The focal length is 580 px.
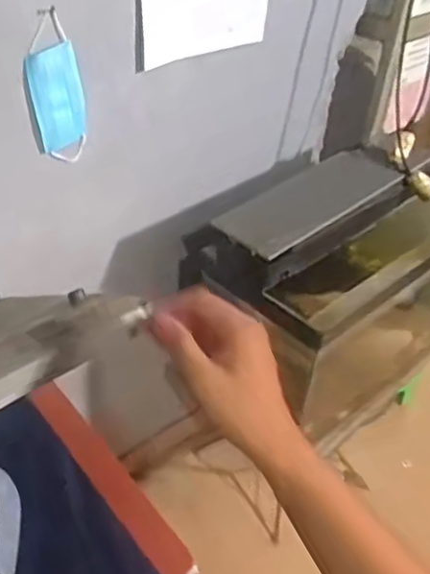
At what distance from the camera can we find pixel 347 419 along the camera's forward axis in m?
1.528

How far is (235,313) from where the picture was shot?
0.430m

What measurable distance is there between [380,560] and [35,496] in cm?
44.5

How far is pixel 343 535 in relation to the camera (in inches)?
16.46

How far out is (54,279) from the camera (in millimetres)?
1046

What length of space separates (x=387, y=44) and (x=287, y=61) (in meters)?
0.267

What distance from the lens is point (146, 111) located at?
1.629 meters

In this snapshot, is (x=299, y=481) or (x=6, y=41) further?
(x=6, y=41)

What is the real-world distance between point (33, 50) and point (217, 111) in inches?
30.93

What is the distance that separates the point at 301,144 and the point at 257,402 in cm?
126.6

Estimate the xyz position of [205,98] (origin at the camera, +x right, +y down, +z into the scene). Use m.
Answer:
(-0.034, -0.520, 1.583)

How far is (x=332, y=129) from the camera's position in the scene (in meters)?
1.735

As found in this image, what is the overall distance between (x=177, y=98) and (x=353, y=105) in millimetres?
477

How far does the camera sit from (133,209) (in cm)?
178.9

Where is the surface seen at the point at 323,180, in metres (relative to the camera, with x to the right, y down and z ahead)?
(0.258, -0.270, 1.495)

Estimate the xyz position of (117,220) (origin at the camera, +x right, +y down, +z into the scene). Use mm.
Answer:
(-311, -213, 1774)

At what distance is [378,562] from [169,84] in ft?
4.604

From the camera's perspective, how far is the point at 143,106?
5.355 feet

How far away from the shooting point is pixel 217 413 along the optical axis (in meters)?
0.422
